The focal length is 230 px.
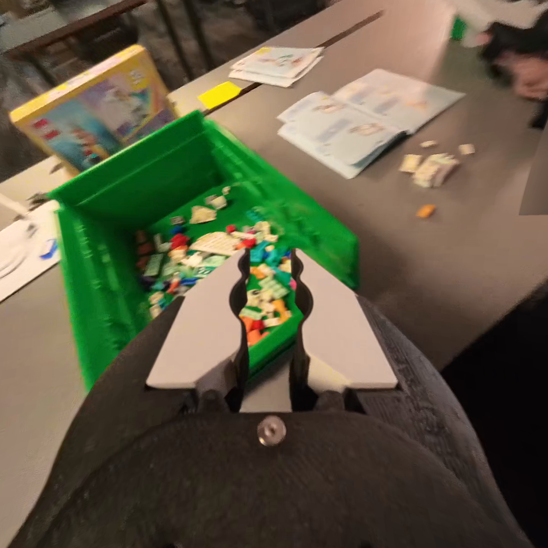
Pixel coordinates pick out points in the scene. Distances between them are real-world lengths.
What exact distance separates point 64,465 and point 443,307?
28.1cm

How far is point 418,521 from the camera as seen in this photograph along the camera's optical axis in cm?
3.9

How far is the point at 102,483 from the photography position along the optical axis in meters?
0.04

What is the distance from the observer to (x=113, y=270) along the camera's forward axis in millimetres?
269

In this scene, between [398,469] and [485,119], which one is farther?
[485,119]

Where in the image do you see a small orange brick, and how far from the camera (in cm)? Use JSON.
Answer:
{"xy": [425, 211], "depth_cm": 27.5}

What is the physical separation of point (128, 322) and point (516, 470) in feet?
1.17

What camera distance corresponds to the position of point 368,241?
0.920ft

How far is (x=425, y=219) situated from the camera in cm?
27.9

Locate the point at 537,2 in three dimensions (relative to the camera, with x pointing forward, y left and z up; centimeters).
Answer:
(26.2, -30.0, 30.9)

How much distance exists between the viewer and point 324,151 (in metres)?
0.35

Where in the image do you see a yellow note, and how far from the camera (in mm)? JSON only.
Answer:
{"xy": [219, 93], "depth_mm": 515}

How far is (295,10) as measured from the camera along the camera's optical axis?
1688mm

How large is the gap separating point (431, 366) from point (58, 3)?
3.32 m

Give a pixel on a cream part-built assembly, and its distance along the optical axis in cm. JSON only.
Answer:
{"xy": [433, 169], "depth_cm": 27.9}

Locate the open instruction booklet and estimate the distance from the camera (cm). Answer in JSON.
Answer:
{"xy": [364, 118], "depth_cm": 34.9}

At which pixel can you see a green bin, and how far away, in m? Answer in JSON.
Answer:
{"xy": [124, 183], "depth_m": 0.301}

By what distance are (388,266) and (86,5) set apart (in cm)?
265.0

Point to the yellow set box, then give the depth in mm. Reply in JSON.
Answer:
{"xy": [89, 115], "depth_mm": 320}

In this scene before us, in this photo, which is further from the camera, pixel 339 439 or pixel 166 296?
pixel 166 296

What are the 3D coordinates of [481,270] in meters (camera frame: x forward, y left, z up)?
(0.240, -0.217, 0.003)

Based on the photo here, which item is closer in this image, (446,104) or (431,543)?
(431,543)

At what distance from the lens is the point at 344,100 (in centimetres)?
40.8
